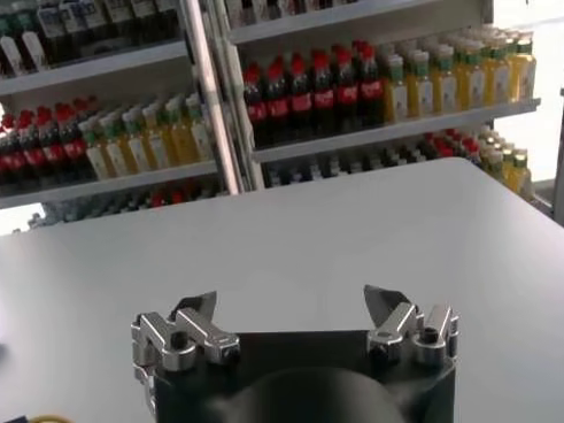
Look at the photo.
measured depth of the point at (434,67): 111.7 centimeters
measured depth of the point at (106,372): 34.9 centimeters
measured depth of the point at (154,215): 68.7 centimeters
measured depth of the point at (240,329): 37.7 centimeters
measured depth of the point at (129,384): 33.3 centimeters
measured depth of the point at (106,384): 33.6 centimeters
